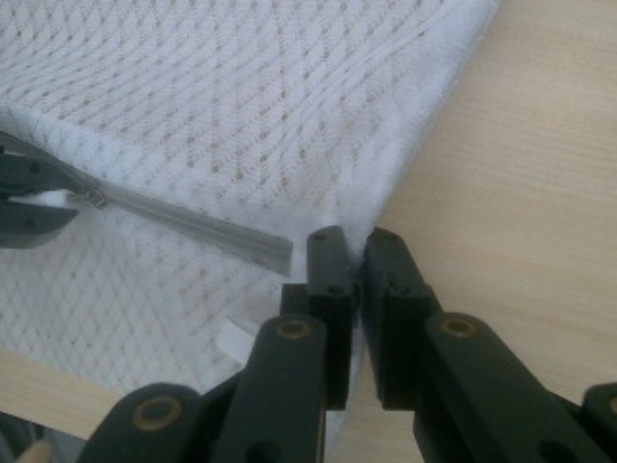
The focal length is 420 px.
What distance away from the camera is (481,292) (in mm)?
151

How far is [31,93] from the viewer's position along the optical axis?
0.16 meters

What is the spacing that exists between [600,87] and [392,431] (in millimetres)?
143

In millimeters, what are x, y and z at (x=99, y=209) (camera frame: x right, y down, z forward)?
(-84, -9, 169)

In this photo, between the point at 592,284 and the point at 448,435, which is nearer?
the point at 448,435

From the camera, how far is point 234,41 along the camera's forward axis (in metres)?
0.16

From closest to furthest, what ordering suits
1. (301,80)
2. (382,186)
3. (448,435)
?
1. (448,435)
2. (382,186)
3. (301,80)

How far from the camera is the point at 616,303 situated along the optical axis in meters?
0.14

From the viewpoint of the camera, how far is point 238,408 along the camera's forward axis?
53 mm

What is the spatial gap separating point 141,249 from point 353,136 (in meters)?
0.10

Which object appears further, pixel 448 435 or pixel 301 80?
pixel 301 80

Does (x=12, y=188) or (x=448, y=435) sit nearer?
(x=448, y=435)

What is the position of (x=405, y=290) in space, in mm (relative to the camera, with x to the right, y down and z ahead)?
(18, 11, 77)

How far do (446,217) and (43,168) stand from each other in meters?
0.14

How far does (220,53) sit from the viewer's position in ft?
0.52

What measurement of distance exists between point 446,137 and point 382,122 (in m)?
0.03

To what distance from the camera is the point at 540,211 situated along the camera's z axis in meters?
0.14

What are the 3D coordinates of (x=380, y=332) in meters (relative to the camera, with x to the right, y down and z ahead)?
(0.013, 0.019, 0.077)

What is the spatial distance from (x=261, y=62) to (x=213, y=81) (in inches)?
0.79

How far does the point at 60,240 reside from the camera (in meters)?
0.17

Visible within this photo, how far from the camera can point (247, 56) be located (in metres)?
0.16

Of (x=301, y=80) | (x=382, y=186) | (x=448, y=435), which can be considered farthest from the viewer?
(x=301, y=80)
